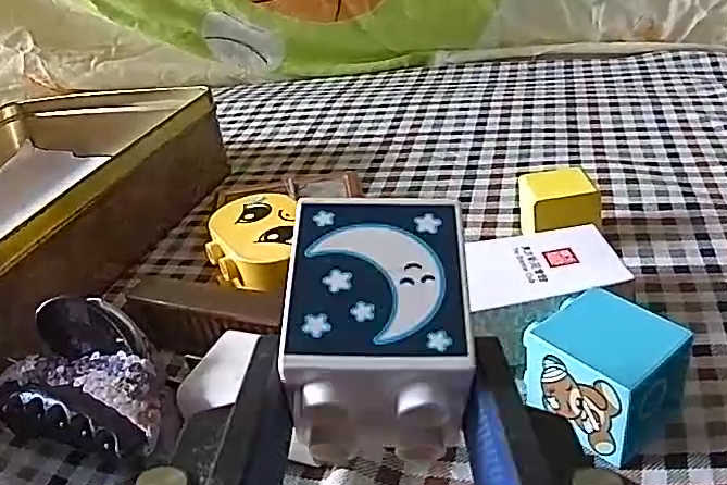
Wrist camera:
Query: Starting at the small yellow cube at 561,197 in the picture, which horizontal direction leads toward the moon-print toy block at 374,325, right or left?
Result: left
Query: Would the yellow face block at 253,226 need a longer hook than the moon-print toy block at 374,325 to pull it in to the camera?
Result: yes
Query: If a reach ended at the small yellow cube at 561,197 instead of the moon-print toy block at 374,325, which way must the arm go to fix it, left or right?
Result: left
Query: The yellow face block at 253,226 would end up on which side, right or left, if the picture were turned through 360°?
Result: left
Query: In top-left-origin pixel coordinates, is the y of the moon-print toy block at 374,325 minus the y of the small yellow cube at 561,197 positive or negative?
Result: positive
